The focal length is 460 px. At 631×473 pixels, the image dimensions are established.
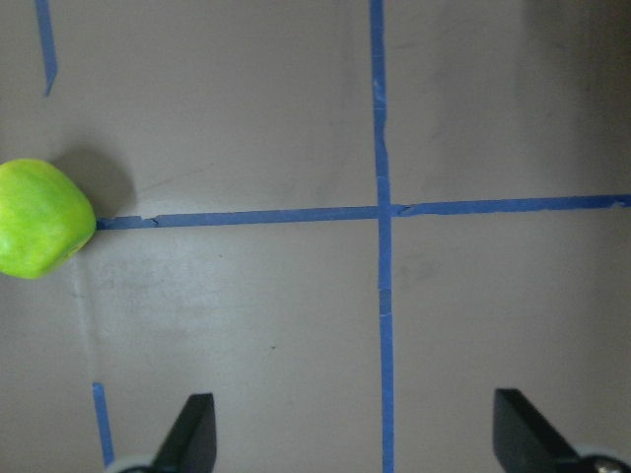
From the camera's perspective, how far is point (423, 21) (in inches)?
12.79

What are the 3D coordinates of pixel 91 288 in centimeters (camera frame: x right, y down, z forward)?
(-18.4, 4.2, 37.3)

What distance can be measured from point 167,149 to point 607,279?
357 mm

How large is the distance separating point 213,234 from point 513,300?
24.3 centimetres

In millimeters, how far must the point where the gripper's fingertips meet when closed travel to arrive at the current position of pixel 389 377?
234

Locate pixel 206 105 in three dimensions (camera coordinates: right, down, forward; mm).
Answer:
(-82, -97, 341)

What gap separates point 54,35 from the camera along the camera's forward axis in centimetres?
33.4

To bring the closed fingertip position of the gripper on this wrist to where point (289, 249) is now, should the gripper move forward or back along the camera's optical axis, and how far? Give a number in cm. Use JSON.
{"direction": "forward", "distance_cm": 20.1}

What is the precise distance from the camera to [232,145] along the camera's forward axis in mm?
346

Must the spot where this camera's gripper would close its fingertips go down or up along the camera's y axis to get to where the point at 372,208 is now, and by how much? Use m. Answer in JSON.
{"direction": "up", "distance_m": 0.079}

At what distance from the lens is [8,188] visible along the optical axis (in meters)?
0.289

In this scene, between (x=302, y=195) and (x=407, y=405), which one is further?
(x=407, y=405)

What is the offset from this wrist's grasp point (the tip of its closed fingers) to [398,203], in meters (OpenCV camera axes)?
(0.050, -0.083, 0.191)

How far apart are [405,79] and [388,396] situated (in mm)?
254

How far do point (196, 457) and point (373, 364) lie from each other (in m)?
0.270

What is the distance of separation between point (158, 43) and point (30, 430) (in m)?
0.347

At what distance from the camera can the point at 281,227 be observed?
358 mm

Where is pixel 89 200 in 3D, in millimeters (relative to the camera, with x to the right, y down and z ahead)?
(-178, -28, 358)

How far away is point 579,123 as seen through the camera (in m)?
0.336

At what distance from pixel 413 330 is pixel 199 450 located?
269 millimetres

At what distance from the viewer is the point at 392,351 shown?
376 mm

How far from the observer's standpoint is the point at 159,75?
13.28 inches

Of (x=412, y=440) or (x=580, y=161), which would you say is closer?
(x=580, y=161)

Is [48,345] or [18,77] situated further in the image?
[48,345]

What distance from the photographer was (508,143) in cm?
34.0
